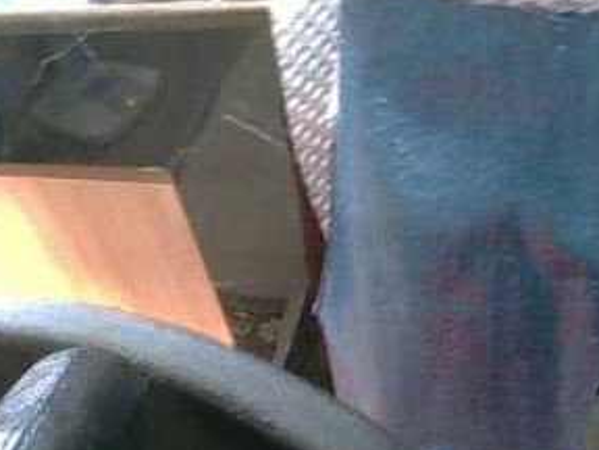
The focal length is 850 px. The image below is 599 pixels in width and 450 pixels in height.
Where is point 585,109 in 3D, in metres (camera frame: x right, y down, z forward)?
(0.071, -0.028, 0.214)

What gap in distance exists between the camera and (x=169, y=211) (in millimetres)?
459

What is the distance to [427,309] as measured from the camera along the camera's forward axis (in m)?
0.304

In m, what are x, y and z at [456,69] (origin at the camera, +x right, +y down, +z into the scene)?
(0.042, -0.041, 0.232)

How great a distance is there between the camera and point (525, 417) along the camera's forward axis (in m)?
0.297

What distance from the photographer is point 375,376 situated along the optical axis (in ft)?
1.228

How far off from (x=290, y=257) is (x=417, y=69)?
0.221 metres

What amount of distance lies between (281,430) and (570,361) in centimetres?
19.0

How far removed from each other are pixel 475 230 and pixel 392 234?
4.2cm

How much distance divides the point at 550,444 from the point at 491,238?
0.089 meters

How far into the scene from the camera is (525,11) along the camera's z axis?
7.93 inches

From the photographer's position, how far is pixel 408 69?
0.247 metres

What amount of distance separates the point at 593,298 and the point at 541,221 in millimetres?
29

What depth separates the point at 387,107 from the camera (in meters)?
0.265

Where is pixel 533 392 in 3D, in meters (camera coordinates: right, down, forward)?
(0.081, 0.058, 0.288)

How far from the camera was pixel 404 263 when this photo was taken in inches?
11.94

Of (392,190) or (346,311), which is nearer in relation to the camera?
(392,190)

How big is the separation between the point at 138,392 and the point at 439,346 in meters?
0.223

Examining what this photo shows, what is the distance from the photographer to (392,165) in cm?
27.8
